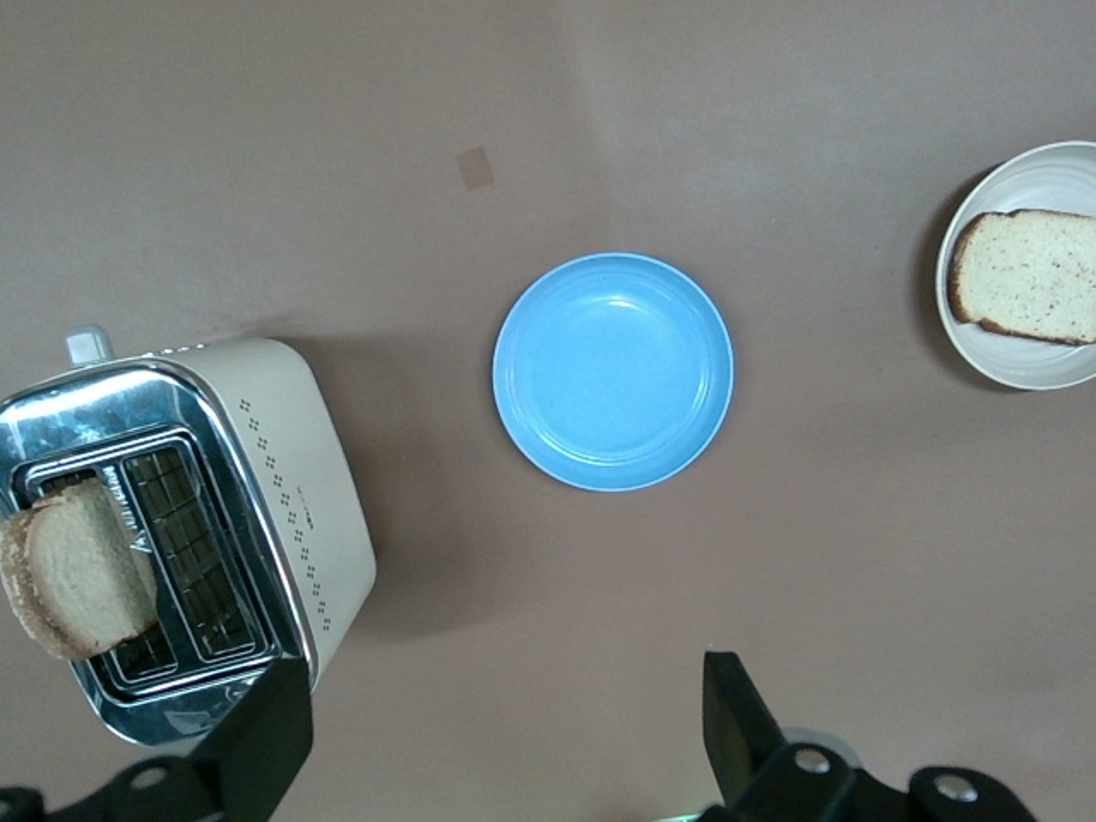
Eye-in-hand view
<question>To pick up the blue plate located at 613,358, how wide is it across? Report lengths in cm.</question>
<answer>I'd put it at 19.8 cm.</answer>
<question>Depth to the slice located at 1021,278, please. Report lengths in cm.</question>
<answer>54.7 cm or so.</answer>
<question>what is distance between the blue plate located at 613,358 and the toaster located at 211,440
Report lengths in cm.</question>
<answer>About 31.1 cm apart.</answer>
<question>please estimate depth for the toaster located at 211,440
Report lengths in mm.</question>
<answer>391 mm or so.</answer>
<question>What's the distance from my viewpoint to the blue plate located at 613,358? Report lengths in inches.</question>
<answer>Depth: 22.1 in.</answer>
